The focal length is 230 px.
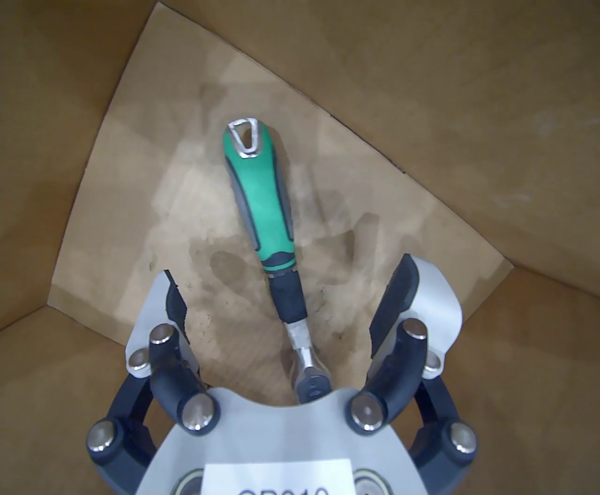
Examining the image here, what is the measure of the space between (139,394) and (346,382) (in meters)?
0.169

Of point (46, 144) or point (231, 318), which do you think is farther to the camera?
point (231, 318)

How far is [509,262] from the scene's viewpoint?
0.160 m

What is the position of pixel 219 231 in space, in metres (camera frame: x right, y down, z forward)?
(-0.051, -0.012, 0.158)

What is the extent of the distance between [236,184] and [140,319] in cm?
7.8

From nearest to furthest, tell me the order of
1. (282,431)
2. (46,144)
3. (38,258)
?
(282,431), (46,144), (38,258)

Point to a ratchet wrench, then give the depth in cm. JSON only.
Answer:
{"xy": [263, 198], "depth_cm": 12.5}

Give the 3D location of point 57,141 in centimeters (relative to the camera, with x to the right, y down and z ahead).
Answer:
(-13.5, -6.3, 12.0)

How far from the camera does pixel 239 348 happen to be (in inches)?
7.32

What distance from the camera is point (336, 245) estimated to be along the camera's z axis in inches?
6.23

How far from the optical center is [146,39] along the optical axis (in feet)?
0.413

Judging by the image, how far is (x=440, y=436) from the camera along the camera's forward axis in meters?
0.061

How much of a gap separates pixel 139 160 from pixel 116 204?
0.037 m

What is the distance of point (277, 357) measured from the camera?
187 mm

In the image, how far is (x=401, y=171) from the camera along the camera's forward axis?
0.472 ft

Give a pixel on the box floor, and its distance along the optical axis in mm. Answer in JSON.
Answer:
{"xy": [141, 211], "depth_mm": 157}

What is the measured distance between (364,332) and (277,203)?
125 millimetres

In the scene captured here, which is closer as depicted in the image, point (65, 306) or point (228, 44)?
point (228, 44)

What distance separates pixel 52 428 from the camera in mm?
113
